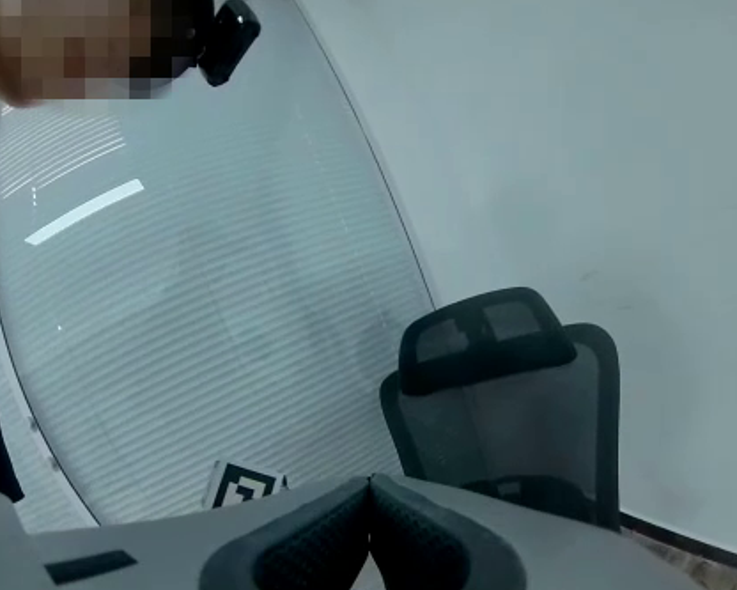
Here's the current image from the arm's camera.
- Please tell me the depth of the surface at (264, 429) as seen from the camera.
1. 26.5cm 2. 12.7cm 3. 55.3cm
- 3. 55.3cm
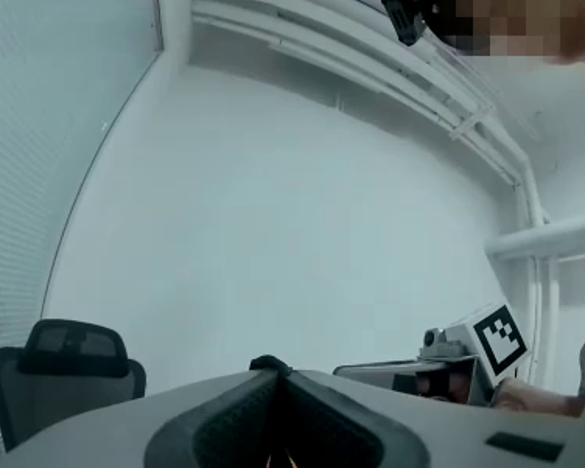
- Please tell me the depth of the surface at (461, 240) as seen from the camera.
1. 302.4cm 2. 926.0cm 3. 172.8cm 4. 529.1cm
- 3. 172.8cm
